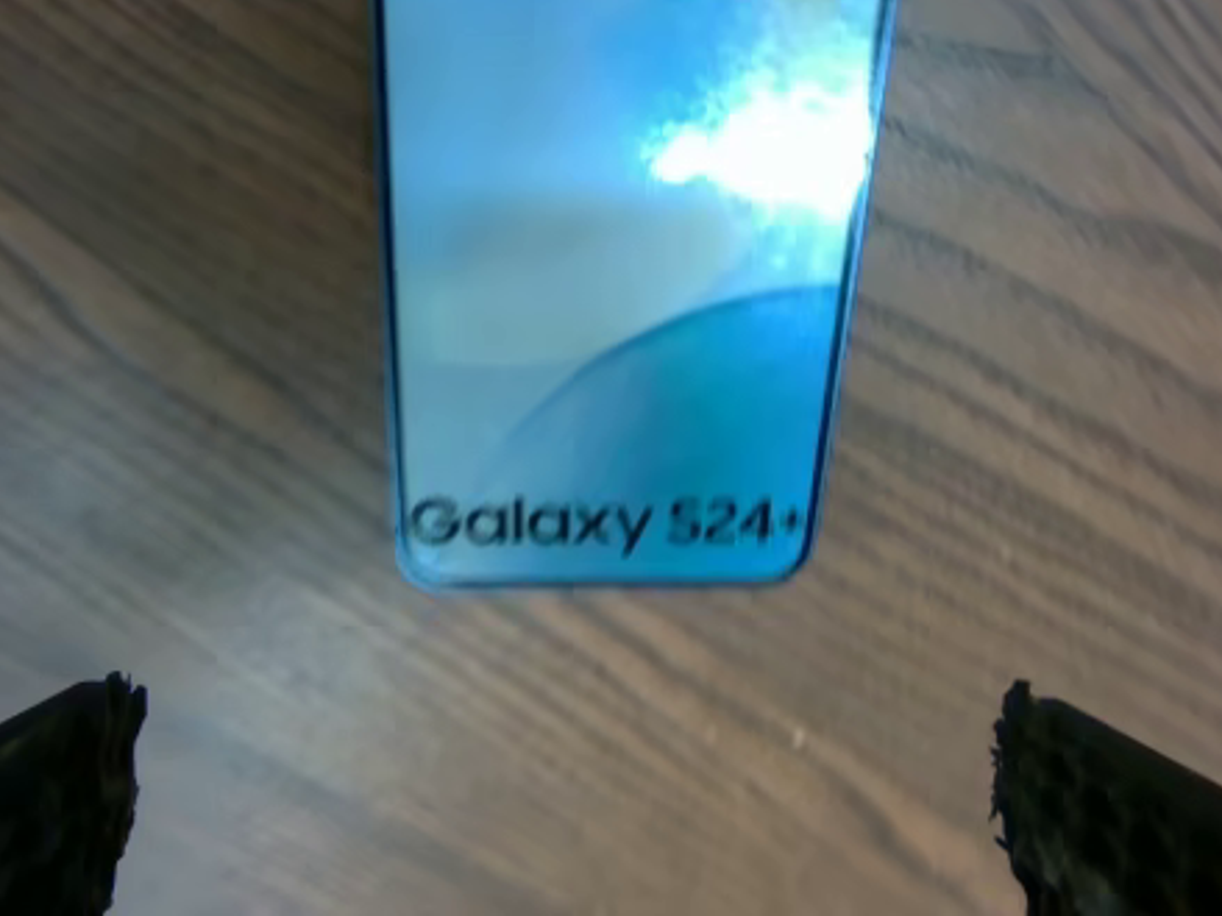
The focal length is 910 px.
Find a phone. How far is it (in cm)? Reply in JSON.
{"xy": [633, 57], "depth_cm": 13.1}
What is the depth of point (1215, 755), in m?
0.206
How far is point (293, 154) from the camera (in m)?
0.143
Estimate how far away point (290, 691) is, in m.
0.184
